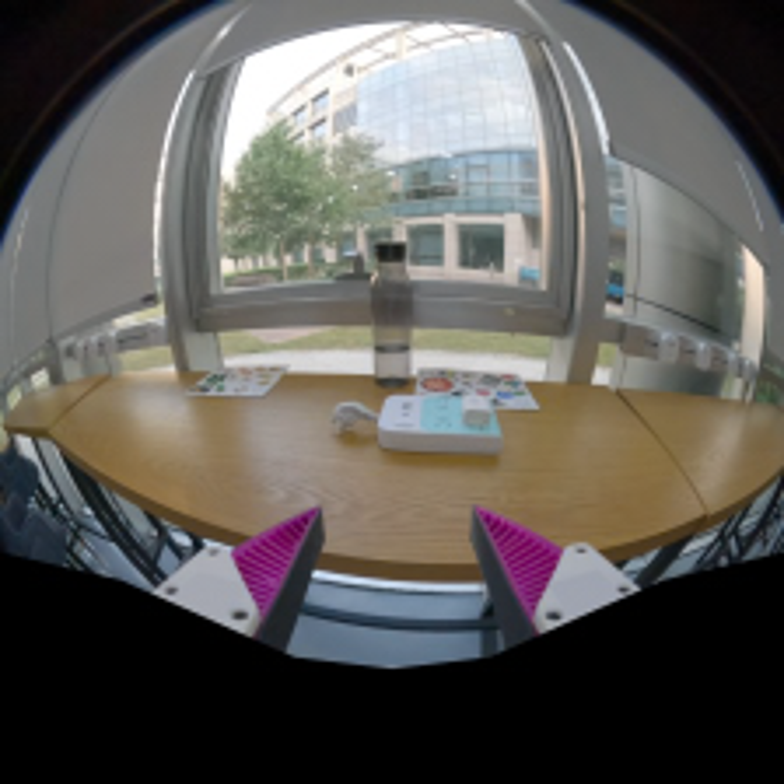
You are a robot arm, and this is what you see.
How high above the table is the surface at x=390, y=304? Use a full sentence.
Measured up from the table, the surface at x=390, y=304 is at 151 mm.

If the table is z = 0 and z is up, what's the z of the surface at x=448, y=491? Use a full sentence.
The surface at x=448, y=491 is 0 mm above the table.

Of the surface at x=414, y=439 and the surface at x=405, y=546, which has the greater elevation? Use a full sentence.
The one that's higher is the surface at x=414, y=439.

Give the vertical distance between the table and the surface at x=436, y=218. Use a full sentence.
The surface at x=436, y=218 is 313 mm above the table.

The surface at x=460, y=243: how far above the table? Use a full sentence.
The surface at x=460, y=243 is 259 mm above the table.

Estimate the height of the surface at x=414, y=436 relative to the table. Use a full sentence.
Relative to the table, the height of the surface at x=414, y=436 is 25 mm.

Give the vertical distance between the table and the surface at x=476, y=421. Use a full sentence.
Relative to the table, the height of the surface at x=476, y=421 is 38 mm.

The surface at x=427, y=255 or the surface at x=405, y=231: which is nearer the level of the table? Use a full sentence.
The one that's lower is the surface at x=427, y=255.

